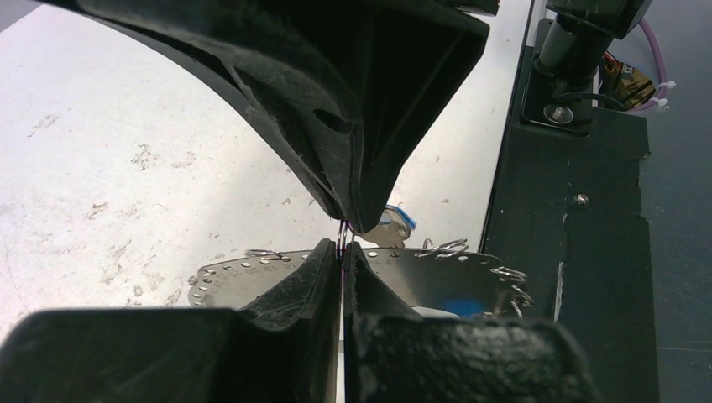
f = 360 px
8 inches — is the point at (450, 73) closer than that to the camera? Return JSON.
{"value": true}
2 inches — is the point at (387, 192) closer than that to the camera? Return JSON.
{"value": false}
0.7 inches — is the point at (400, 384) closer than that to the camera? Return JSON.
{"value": false}
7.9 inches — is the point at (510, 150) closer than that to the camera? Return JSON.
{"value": false}
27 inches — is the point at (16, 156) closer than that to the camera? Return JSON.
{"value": true}
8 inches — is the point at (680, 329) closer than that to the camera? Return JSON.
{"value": false}
